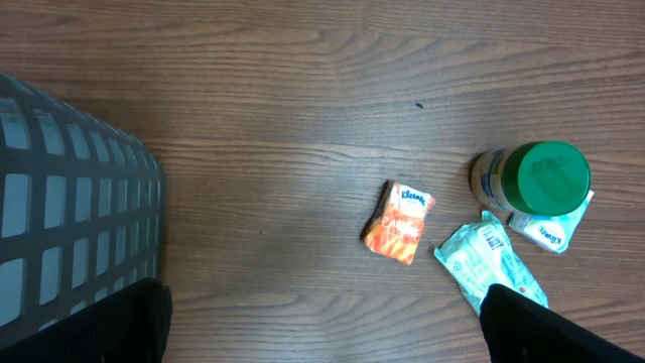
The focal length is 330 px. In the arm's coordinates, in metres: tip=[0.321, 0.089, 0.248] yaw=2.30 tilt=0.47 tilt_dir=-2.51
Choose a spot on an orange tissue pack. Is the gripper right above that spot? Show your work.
Orange tissue pack: pixel (397, 222)
Spot straight below the gripper: (310, 217)
Offset right in the image ≈ 0.086 m
Offset up in the image ≈ -0.002 m
Image right, in the arm's axes = (cos(yaw), sin(yaw)) = (cos(2.30), sin(2.30)) = (-0.666, 0.746)
Image up, in the arm's axes = (-sin(yaw), cos(yaw)) = (-0.746, -0.666)
Move = offset right * image right + offset up * image up = 0.086 * (-0.666, 0.746) + (-0.002) * (-0.746, -0.666) = (-0.056, 0.065) m
New position = tip + move = (0.321, 0.089) + (-0.056, 0.065) = (0.265, 0.154) m
Length of the move = sqrt((-0.056)^2 + 0.065^2) = 0.086 m
Lined up (within 0.02 m)? 0.086 >= 0.02, so no
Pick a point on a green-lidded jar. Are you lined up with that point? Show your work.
Green-lidded jar: pixel (531, 176)
Spot straight below the gripper: (310, 217)
Offset right in the image ≈ 0.187 m
Offset up in the image ≈ 0.042 m
Image right, in the arm's axes = (cos(yaw), sin(yaw)) = (cos(2.30), sin(2.30)) = (-0.666, 0.746)
Image up, in the arm's axes = (-sin(yaw), cos(yaw)) = (-0.746, -0.666)
Move = offset right * image right + offset up * image up = 0.187 * (-0.666, 0.746) + 0.042 * (-0.746, -0.666) = (-0.156, 0.112) m
New position = tip + move = (0.321, 0.089) + (-0.156, 0.112) = (0.165, 0.201) m
Length of the move = sqrt((-0.156)^2 + 0.112^2) = 0.192 m
Lined up (within 0.02 m)? 0.192 >= 0.02, so no
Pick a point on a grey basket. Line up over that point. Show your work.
Grey basket: pixel (82, 176)
Spot straight below the gripper: (310, 217)
Offset right in the image ≈ -0.137 m
Offset up in the image ≈ 0.038 m
Image right, in the arm's axes = (cos(yaw), sin(yaw)) = (cos(2.30), sin(2.30)) = (-0.666, 0.746)
Image up, in the arm's axes = (-sin(yaw), cos(yaw)) = (-0.746, -0.666)
Move = offset right * image right + offset up * image up = -0.137 * (-0.666, 0.746) + 0.038 * (-0.746, -0.666) = (0.063, -0.128) m
New position = tip + move = (0.321, 0.089) + (0.063, -0.128) = (0.384, -0.039) m
Length of the move = sqrt(0.063^2 + (-0.128)^2) = 0.143 m
Lined up to begin with (within 0.02 m)? 0.143 >= 0.02, so no
